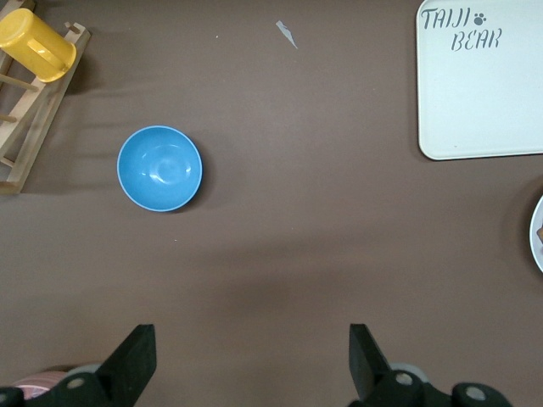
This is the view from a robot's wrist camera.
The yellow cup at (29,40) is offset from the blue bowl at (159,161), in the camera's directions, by 14.1 cm to the left, 15.1 cm up and 10.4 cm back.
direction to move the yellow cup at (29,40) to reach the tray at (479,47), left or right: right
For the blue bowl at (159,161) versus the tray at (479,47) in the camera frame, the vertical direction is down.
